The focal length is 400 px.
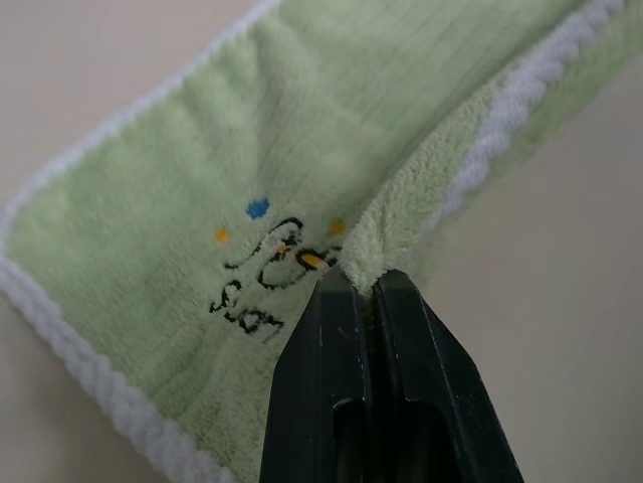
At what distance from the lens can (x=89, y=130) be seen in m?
0.186

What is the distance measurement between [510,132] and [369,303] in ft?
0.189

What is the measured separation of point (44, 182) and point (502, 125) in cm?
18.3

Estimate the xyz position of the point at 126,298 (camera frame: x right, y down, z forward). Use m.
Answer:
(-0.071, 0.020, 0.143)

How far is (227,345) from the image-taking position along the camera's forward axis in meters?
0.124

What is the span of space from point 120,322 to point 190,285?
0.027m

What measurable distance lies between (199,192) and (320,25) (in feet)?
0.376

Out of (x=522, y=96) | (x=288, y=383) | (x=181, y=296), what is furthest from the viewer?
(x=181, y=296)

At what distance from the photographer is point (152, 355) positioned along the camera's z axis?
0.124 meters

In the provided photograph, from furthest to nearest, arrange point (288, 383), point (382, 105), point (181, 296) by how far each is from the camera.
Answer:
point (382, 105)
point (181, 296)
point (288, 383)

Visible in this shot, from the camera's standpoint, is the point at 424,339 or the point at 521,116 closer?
the point at 424,339

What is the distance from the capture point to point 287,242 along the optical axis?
5.94 inches

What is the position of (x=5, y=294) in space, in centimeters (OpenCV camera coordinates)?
(-12.1, 2.0, 15.0)

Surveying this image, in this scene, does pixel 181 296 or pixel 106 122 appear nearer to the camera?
pixel 181 296

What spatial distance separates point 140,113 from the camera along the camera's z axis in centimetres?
18.9

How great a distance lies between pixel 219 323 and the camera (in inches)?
5.13

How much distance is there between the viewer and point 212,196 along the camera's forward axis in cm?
16.4

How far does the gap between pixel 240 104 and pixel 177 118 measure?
0.030 metres

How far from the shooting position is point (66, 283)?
5.85 inches

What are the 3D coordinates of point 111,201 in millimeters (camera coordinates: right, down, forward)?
(-89, -17, 166)

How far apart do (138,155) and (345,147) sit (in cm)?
9.3

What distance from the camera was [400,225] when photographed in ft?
0.288

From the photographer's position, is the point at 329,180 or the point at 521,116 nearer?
the point at 521,116
